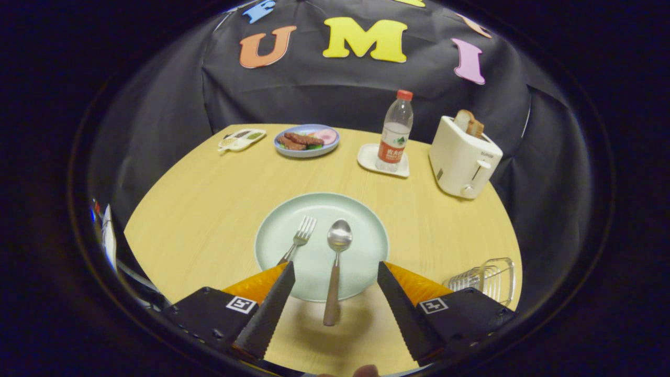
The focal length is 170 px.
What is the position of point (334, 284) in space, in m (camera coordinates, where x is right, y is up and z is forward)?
(-0.007, -0.138, 0.190)

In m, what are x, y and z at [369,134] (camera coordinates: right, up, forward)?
(0.115, 0.258, 0.610)

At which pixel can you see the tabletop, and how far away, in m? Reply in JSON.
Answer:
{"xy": [209, 199], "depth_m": 0.320}

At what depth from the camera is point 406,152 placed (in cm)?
51.1

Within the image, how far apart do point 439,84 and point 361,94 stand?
1.160 feet

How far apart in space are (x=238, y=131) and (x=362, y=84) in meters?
0.572

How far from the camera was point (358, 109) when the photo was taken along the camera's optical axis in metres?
0.643

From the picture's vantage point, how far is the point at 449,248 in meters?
0.250

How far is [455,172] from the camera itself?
0.315m

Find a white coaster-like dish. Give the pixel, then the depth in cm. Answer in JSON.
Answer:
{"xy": [369, 157], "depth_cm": 46.4}

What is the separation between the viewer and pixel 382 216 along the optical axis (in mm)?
313

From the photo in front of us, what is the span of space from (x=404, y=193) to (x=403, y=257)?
17.7 centimetres

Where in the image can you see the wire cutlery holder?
[487, 277]

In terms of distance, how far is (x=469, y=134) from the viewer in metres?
0.291

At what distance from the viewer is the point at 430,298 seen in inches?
2.84

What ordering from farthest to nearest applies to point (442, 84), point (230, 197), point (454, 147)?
point (442, 84) > point (230, 197) > point (454, 147)

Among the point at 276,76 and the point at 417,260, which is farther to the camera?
the point at 276,76

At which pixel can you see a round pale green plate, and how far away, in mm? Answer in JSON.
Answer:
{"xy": [366, 230], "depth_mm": 275}

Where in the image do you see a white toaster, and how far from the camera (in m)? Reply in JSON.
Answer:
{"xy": [463, 157], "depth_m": 0.283}

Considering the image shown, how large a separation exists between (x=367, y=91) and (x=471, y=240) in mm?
697

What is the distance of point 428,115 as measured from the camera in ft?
1.922

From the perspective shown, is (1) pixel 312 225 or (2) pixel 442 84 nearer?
(1) pixel 312 225
